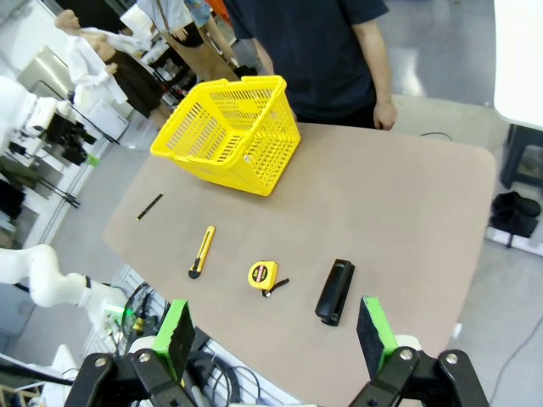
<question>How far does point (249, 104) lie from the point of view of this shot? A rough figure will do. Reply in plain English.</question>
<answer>It's roughly 79 centimeters from the lens.</answer>
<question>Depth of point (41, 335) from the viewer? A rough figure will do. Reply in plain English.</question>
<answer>267 centimeters or so.</answer>
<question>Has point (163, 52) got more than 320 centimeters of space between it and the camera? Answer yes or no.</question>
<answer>no</answer>
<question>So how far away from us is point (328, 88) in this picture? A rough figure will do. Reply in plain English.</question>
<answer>I'd say 85 centimeters.</answer>
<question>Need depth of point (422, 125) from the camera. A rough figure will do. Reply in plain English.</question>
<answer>Its depth is about 169 centimeters.</answer>
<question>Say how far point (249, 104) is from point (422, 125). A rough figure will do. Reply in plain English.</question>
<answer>It comes to 135 centimeters.</answer>
